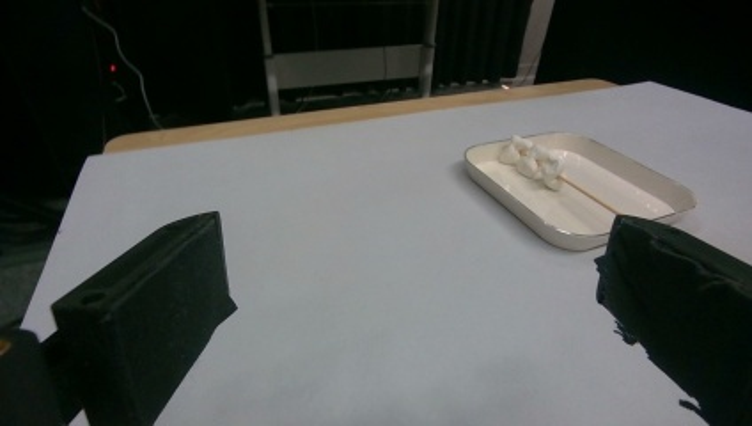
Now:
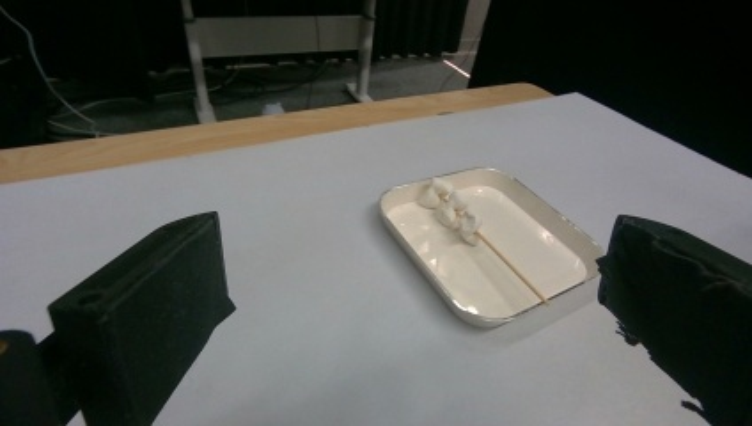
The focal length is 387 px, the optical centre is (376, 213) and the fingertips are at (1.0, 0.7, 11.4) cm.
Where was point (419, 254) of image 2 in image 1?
[507, 189]
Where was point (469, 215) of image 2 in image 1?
[551, 160]
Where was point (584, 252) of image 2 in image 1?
[667, 196]
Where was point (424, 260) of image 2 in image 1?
[513, 195]
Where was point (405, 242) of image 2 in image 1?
[492, 184]
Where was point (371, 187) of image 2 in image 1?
[454, 150]
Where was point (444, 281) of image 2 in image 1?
[532, 215]
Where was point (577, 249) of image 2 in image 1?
[660, 194]
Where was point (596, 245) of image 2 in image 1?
[682, 186]
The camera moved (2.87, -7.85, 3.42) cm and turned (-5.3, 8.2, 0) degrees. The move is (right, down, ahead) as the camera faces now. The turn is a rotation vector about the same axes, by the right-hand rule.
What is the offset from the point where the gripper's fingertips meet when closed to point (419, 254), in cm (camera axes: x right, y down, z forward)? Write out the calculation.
In image 1: (507, 189)
Lens distortion: small
Without the rotation = (507, 189) rotated by (5.3, -8.2, 0) degrees = (449, 154)
Shift in y = 154 − 254 = -100 px
Pixels from centre = 154 − 213 = -59 px
Depth = (focal length × move down − pixels from centre × move ahead) / shift = (387 × (-7.85) − (-59) × 3.42) / (-100) = (-3037.95 − (-201.78)) / (-100) = -2836.17 / (-100) = 28.4 cm
Right of the camera = (x − centre x) × depth / focal length = (419 − 376) × 28.4 / 387 = 3.2 cm
Down from the camera = (y − centre y) × depth / focal length = (254 − 213) × 28.4 / 387 = 3.0 cm
From the fingertips = (right, down, depth) − fingertips = (3.2, 3.0, 28.4) − (1.0, 0.7, 11.4) = (2.2, 2.3, 17.0) cm
Between the fingers? no
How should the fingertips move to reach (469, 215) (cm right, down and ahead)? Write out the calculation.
In image 1: (551, 160)
Lens distortion: small
Without the rotation = (551, 160) rotated by (5.3, -8.2, 0) degrees = (490, 127)
Shift in y = 127 − 215 = -88 px
Pixels from centre = 127 − 213 = -86 px
Depth = (focal length × move down − pixels from centre × move ahead) / shift = (387 × (-7.85) − (-86) × 3.42) / (-88) = (-3037.95 − (-294.12)) / (-88) = -2743.83 / (-88) = 31.2 cm
Right of the camera = (x − centre x) × depth / focal length = (469 − 376) × 31.2 / 387 = 7.5 cm
Down from the camera = (y − centre y) × depth / focal length = (215 − 213) × 31.2 / 387 = 0.2 cm
From the fingertips = (right, down, depth) − fingertips = (7.5, 0.2, 31.2) − (1.0, 0.7, 11.4) = (6.5, -0.5, 19.8) cm
Between the fingers? no
